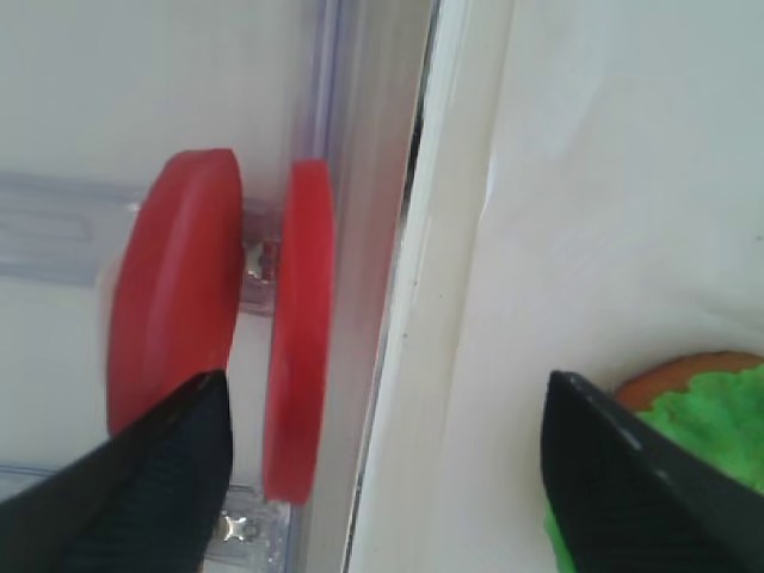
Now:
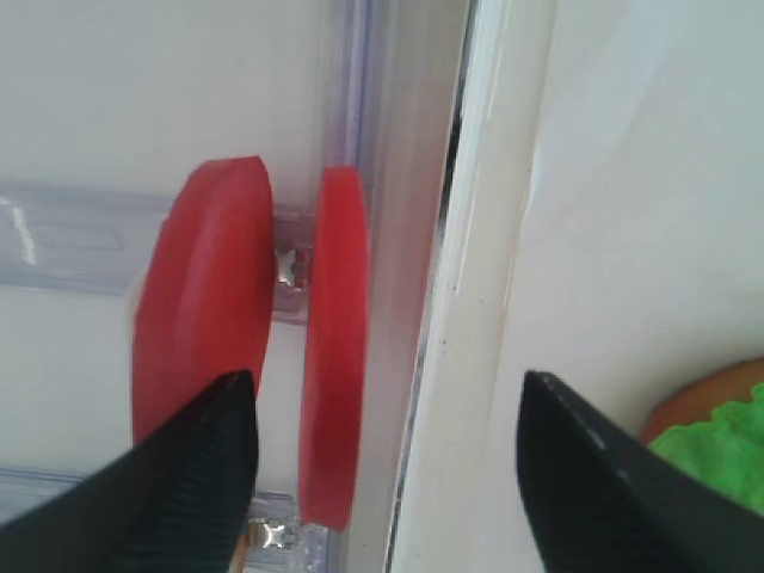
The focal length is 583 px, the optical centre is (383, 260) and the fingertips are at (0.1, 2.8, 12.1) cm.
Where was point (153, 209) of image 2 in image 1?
[122, 201]
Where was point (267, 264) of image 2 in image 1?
[236, 256]
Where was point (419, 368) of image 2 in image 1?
[380, 360]
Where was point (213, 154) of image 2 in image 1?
[184, 146]
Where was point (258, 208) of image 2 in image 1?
[229, 200]
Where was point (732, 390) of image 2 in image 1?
[670, 383]
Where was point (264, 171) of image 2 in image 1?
[235, 164]
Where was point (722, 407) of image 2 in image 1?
[662, 398]
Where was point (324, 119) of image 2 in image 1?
[293, 118]
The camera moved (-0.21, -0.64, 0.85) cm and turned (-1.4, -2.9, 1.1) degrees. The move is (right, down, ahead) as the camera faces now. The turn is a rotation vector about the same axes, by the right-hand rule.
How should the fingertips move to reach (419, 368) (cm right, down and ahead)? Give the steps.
Match in image 1: (380, 360)
Lens distortion: small
Without the rotation = (380, 360) rotated by (1.4, 2.9, -1.1) degrees = (411, 345)
Shift in y = 345 − 368 = -23 px
Pixels from centre = 345 − 260 = 85 px
Depth = (focal length × move down − pixels from centre × move ahead) / shift = (583 × (-0.64) − 85 × 0.85) / (-23) = (-373.12 − 72.25) / (-23) = -445.37 / (-23) = 19.4 cm
Right of the camera = (x − centre x) × depth / focal length = (419 − 383) × 19.4 / 583 = 1.2 cm
Down from the camera = (y − centre y) × depth / focal length = (368 − 260) × 19.4 / 583 = 3.6 cm
From the fingertips = (right, down, depth) − fingertips = (1.2, 3.6, 19.4) − (0.1, 2.8, 12.1) = (1.1, 0.8, 7.3) cm
If I closed now, would that point be between the fingertips? no
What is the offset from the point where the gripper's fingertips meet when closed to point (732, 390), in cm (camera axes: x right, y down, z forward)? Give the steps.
Match in image 1: (670, 383)
Lens distortion: small
Without the rotation = (670, 383) rotated by (1.4, 2.9, -1.1) degrees = (708, 365)
Shift in y = 365 − 390 = -25 px
Pixels from centre = 365 − 260 = 105 px
Depth = (focal length × move down − pixels from centre × move ahead) / shift = (583 × (-0.64) − 105 × 0.85) / (-25) = (-373.12 − 89.25) / (-25) = -462.37 / (-25) = 18.5 cm
Right of the camera ≈ 10.9 cm
Down from the camera ≈ 4.1 cm
From the fingertips = (right, down, depth) − fingertips = (10.9, 4.1, 18.5) − (0.1, 2.8, 12.1) = (10.8, 1.3, 6.4) cm
If I closed now, would that point be between the fingertips? no
